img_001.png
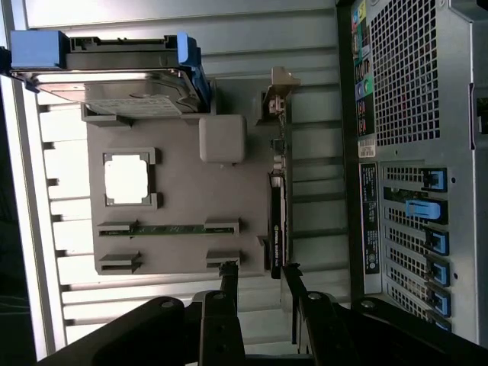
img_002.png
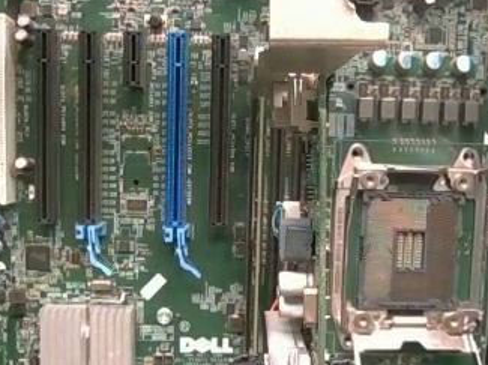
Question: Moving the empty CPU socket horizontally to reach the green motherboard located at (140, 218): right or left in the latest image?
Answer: left

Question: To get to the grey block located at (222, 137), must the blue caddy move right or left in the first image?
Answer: right

